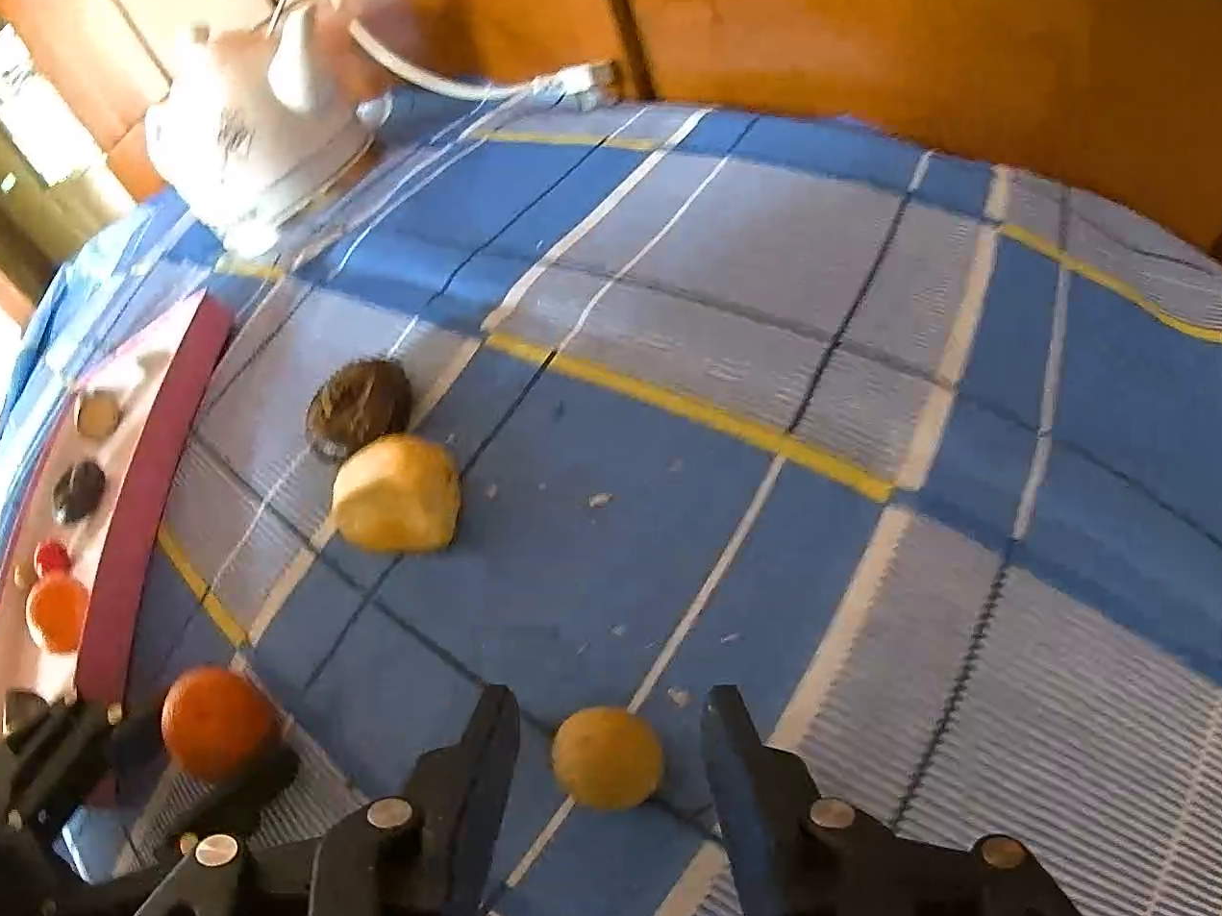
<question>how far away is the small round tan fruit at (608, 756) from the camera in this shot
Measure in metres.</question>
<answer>0.130 m.</answer>
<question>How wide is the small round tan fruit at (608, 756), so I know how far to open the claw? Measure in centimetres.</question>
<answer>Around 2.7 cm, I'd say.</answer>
